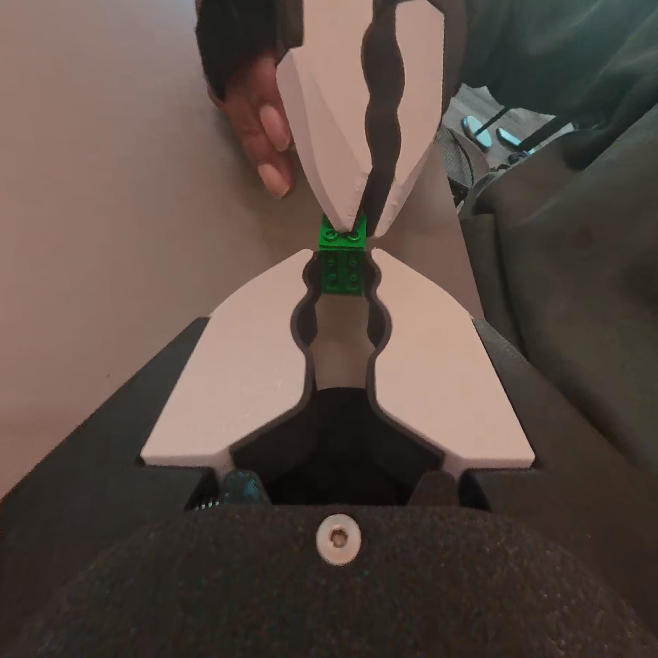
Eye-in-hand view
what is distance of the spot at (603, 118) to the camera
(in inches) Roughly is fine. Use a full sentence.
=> From where the picture was taken, the spot at (603, 118) is about 11 inches away.
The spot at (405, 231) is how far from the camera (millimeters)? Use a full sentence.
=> The spot at (405, 231) sits 253 millimeters from the camera.
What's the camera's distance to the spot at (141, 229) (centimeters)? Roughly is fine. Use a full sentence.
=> The estimated depth of the spot at (141, 229) from the camera is 16 centimeters.
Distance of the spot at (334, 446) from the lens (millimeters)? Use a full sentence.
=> From the viewpoint of this photo, the spot at (334, 446) is 160 millimeters away.
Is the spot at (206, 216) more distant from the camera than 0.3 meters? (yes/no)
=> no
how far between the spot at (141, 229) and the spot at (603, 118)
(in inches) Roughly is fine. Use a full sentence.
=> The spot at (141, 229) and the spot at (603, 118) are 14 inches apart.
